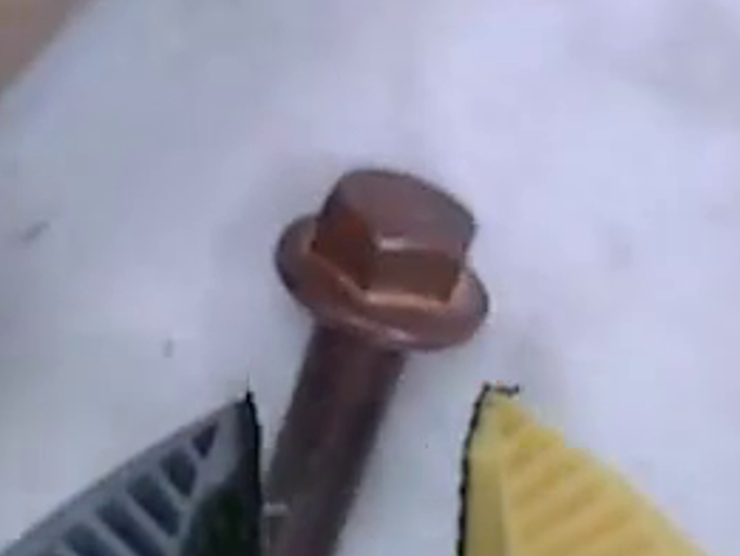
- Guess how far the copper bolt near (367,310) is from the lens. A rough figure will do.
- 0.14 m
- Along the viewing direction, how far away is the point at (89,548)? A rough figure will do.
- 0.11 m
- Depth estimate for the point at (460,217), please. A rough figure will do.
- 0.15 m
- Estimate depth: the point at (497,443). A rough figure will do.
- 0.12 m
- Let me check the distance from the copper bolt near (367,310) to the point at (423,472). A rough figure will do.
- 0.04 m
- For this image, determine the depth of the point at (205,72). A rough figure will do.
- 0.14 m
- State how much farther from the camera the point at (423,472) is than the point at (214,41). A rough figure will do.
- 0.03 m
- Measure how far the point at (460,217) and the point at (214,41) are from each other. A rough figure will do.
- 0.03 m
